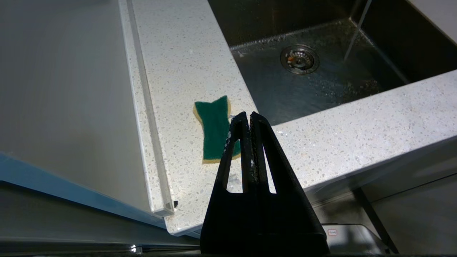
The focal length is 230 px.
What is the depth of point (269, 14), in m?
0.675
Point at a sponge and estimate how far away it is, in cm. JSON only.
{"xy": [211, 112], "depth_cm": 35.0}
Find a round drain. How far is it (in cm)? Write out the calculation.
Pixel: (299, 56)
Edge pixels: (280, 59), (319, 59)
Span in pixels = 319 - 280 = 39 px
Actual span ≈ 11.6 cm
Depth = focal length × actual span / span in pixels = 230 × 11.6 / 39 = 68.4 cm
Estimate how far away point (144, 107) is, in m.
0.346
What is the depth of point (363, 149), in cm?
32.5
